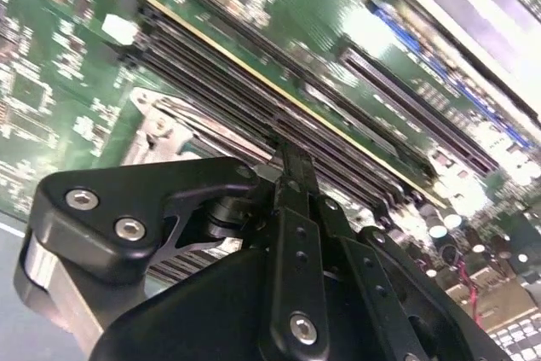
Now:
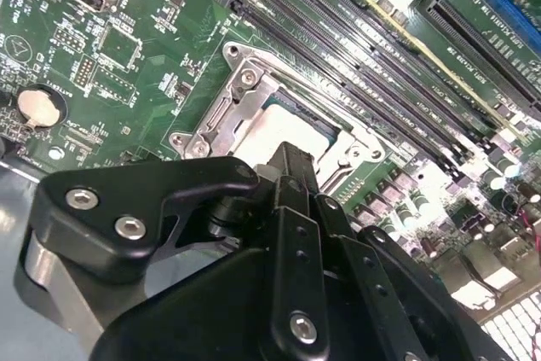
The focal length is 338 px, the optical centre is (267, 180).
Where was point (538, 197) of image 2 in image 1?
[481, 247]
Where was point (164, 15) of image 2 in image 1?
[66, 62]
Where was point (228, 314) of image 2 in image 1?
on the gripper
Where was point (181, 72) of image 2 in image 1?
[93, 116]
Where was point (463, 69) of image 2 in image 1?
[394, 117]
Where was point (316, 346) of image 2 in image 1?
on the gripper
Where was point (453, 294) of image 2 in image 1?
hidden
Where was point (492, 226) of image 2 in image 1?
[433, 272]
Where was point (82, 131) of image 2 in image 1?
[9, 168]
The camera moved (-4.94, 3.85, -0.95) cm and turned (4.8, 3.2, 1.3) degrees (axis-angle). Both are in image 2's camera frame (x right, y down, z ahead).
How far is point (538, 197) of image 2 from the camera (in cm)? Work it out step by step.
In image 1: (481, 247)
Lens distortion: small
Corrected for the turn = (481, 247) rotated by (-4.8, -3.2, -1.3) degrees = (461, 270)
Shift in x = 461 - 538 = -77 px
Pixels from centre = 461 - 267 = 194 px
Depth = (focal length · move right - pixels from centre · move ahead) / shift = (338 · (-4.94) - 194 · (-0.95)) / (-77) = (-1669.72 - (-184.3)) / (-77) = -1485.42 / (-77) = 19.3 cm
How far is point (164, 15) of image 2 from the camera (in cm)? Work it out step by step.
In image 1: (66, 62)
Lens distortion: small
Corrected for the turn = (66, 62) rotated by (-4.8, -3.2, -1.3) degrees = (43, 94)
Shift in x = 43 - 164 = -121 px
Pixels from centre = 43 - 267 = -224 px
Depth = (focal length · move right - pixels from centre · move ahead) / shift = (338 · (-4.94) - (-224) · (-0.95)) / (-121) = (-1669.72 - 212.8) / (-121) = -1882.52 / (-121) = 15.6 cm
